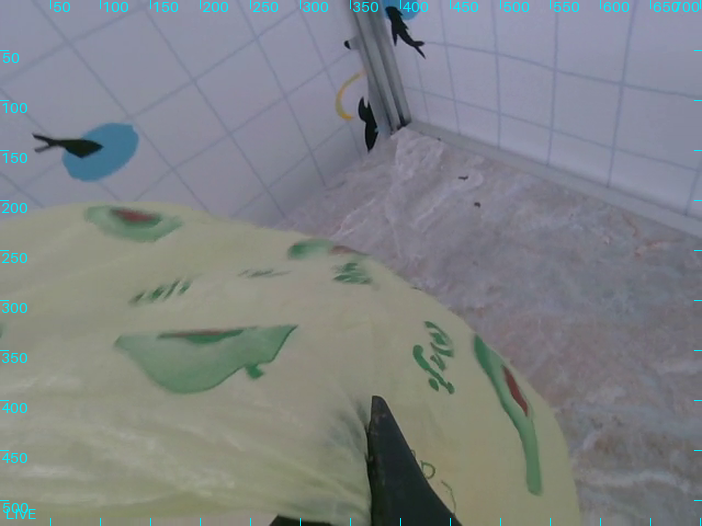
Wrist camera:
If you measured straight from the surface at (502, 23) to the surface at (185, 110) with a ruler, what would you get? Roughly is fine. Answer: 0.37m
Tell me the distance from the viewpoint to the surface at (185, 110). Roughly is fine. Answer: 0.51m
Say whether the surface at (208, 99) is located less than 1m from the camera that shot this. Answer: yes
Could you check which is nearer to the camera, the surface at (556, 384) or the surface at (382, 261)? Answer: the surface at (556, 384)
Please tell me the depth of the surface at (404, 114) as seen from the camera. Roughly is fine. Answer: 0.68m
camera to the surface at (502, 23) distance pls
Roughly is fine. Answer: 0.44m
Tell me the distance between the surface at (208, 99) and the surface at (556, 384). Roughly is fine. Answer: 0.48m
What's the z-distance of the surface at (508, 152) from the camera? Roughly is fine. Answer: 0.55m
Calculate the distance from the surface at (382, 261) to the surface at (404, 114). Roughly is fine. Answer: 0.30m
